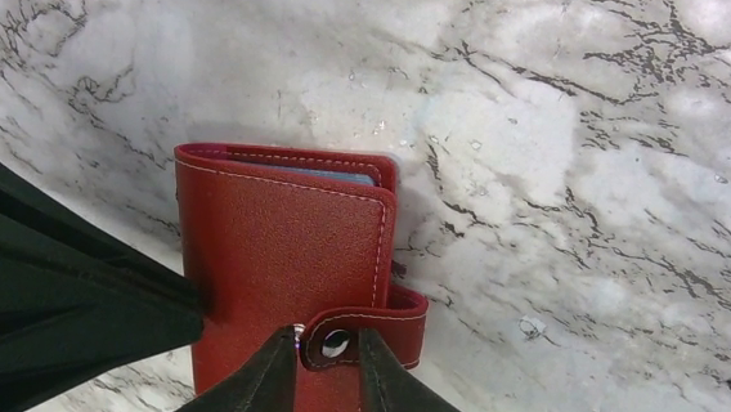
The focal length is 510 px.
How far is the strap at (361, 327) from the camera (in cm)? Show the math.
Real span ≈ 3.6 cm
Opposite edges: (306, 329), (424, 325)
Span in pixels = √((424 - 306)² + (329 - 325)²) = 118 px
Depth = focal length × real span / span in pixels = 510 × 3.6 / 118 = 15.6 cm
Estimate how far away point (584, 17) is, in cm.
12.1
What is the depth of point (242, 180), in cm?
14.9
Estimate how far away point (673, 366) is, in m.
0.142
